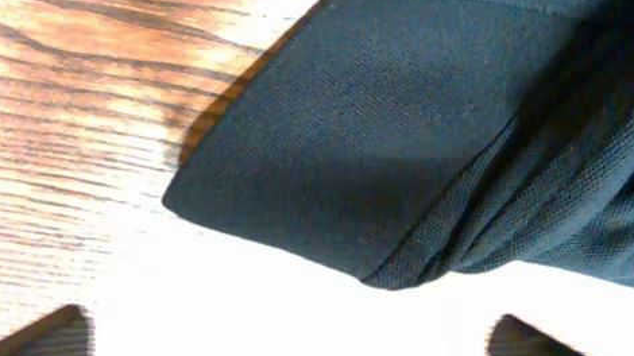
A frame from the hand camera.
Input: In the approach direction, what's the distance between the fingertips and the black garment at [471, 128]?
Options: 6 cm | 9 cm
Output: 6 cm
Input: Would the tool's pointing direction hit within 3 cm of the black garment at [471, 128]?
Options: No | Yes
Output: No
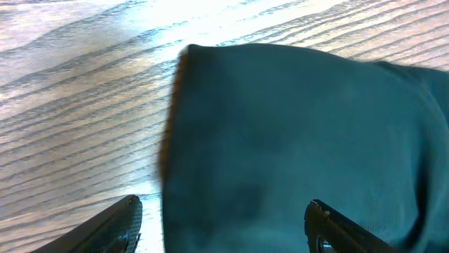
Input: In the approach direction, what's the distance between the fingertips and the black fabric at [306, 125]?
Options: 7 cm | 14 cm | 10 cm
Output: 10 cm
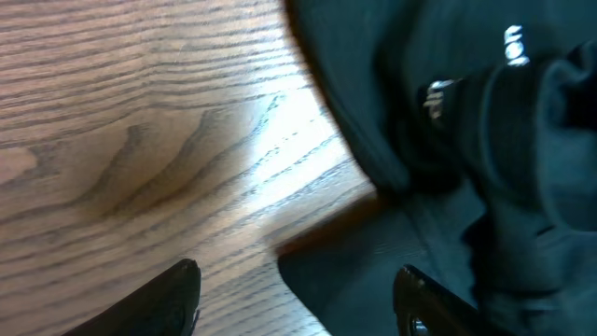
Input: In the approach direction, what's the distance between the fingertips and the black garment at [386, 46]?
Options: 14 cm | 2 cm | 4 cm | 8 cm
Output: 8 cm
